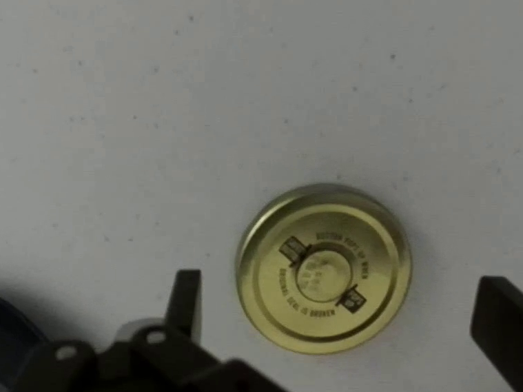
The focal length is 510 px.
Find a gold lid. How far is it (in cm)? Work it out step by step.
Position in the image: (323, 259)
Edge pixels: (236, 269), (410, 269)
Apparent size = 410 - 236 = 174 px
True size ≈ 6.5 cm
Depth = focal length * true size / apparent size = 510 * 6.5 / 174 = 19.1 cm
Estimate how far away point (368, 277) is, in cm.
18.7
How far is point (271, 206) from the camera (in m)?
0.183
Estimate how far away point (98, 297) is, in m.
0.192
